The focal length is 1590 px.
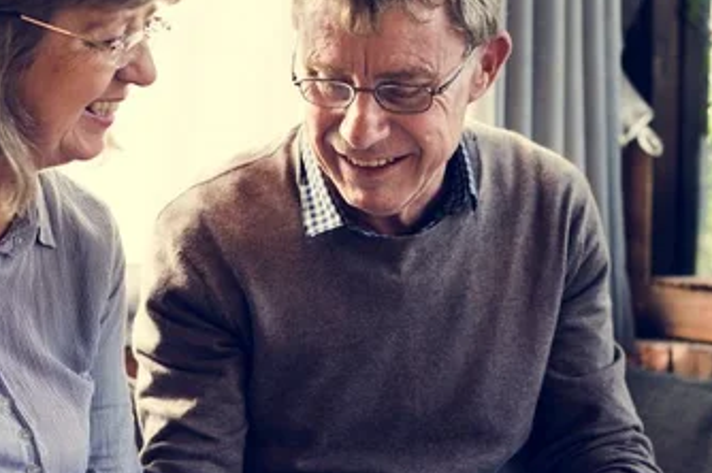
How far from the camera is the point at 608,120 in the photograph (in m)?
2.79

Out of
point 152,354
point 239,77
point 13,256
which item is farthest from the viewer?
point 239,77

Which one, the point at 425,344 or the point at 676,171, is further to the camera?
the point at 676,171

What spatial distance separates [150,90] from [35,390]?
90cm

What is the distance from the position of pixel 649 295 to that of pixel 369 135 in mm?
1214

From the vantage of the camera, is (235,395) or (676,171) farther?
(676,171)

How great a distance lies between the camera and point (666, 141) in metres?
2.88

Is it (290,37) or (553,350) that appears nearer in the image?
(553,350)

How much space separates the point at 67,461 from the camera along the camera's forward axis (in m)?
1.57

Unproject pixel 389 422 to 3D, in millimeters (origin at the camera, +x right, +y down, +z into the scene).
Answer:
(39, 219, 1867)

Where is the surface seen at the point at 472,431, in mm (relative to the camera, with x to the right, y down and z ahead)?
(138, 232, 1885)

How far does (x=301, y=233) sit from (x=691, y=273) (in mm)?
1192

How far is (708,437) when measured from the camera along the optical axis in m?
2.32

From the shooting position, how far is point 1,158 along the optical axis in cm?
153

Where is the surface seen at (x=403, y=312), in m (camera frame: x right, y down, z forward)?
(0.06, 0.09, 1.88)

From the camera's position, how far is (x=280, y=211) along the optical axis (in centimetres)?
188

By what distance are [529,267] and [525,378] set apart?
140 millimetres

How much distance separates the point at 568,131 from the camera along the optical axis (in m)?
2.75

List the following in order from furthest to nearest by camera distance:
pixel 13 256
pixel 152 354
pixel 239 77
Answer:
pixel 239 77
pixel 152 354
pixel 13 256

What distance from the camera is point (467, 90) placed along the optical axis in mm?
1886

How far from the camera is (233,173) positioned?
6.32 ft

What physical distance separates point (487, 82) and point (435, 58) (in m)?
0.18

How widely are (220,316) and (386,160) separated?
263 millimetres
